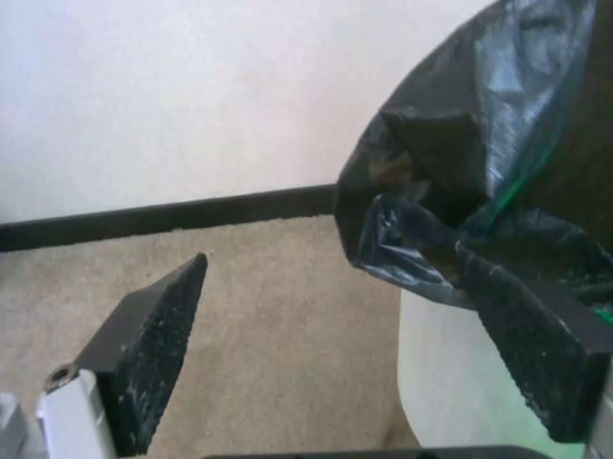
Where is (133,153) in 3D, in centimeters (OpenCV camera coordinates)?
(-35.9, -12.3, 64.1)

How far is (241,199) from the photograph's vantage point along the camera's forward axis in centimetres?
70.1

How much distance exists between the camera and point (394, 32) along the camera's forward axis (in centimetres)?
54.2

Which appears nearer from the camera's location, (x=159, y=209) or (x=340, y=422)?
(x=340, y=422)

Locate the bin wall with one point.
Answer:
(447, 382)

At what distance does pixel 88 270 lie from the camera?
2.002 feet

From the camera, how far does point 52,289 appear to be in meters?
0.581

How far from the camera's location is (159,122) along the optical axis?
608mm

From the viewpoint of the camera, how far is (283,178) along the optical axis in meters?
0.679

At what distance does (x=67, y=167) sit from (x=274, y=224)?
44.4 centimetres

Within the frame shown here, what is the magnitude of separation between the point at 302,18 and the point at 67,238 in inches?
25.17

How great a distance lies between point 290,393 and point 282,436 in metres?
0.045

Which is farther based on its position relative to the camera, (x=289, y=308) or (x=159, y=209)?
(x=159, y=209)

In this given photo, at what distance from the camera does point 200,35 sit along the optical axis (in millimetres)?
532

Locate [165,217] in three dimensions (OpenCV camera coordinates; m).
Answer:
(-0.328, -0.027, 0.726)

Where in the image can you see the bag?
(460,166)

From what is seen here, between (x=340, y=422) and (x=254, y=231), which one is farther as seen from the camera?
(x=254, y=231)

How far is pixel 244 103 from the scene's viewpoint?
23.47 inches

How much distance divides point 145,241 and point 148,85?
244 millimetres
